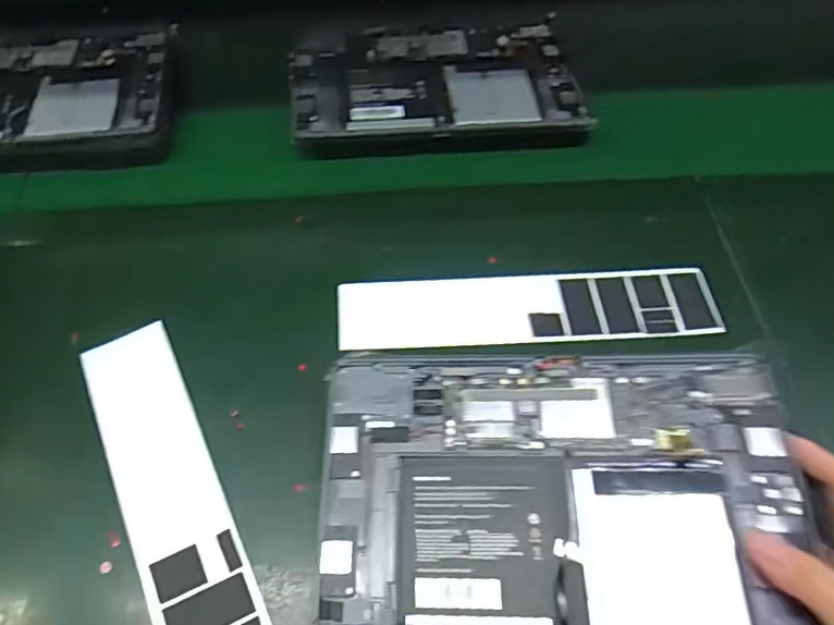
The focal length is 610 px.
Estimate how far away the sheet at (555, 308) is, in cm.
45.0
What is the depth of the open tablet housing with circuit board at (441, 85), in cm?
55.5
